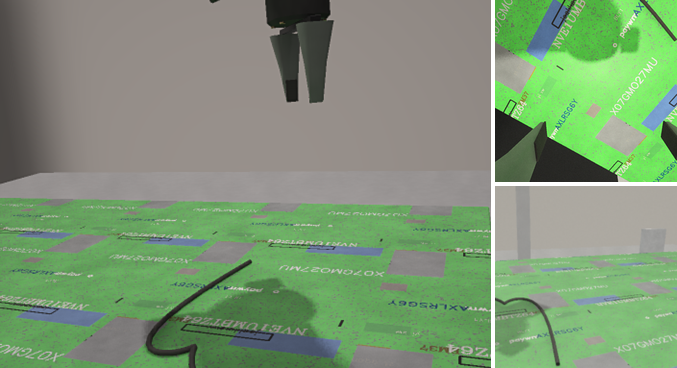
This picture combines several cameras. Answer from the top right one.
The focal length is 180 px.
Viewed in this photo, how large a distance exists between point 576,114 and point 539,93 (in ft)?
0.27

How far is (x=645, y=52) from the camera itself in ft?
0.99

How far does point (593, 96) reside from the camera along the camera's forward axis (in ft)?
1.09

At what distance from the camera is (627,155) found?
1.229ft

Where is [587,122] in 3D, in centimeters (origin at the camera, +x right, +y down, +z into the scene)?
(0.3, 6.3, 35.3)

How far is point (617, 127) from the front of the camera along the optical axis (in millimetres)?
353

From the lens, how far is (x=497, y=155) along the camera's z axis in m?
0.56

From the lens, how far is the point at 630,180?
39.7 cm

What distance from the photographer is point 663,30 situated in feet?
0.95

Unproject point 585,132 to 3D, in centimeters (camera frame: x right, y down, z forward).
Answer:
(-0.2, 8.3, 36.1)

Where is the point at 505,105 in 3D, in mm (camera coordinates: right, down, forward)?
(-156, 28, 349)

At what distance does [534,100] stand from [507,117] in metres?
0.44

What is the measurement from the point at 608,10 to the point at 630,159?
298 millimetres

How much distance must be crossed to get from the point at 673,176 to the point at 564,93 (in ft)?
0.99

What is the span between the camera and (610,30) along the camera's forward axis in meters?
0.29

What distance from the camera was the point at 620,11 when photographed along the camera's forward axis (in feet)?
0.93

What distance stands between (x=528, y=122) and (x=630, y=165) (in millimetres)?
236
